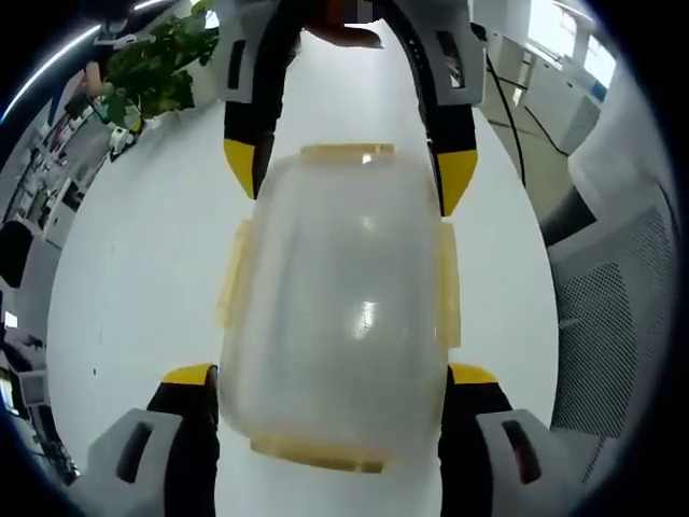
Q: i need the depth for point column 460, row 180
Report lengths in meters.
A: Close to 0.099 m.
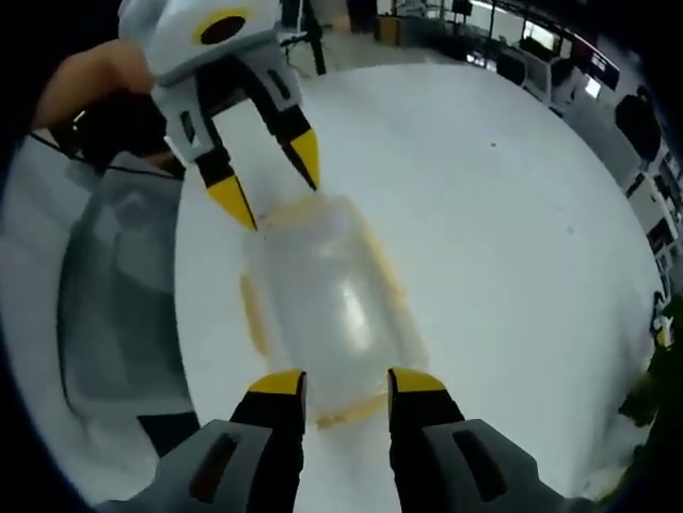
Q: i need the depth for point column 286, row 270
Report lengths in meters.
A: Close to 0.248 m.
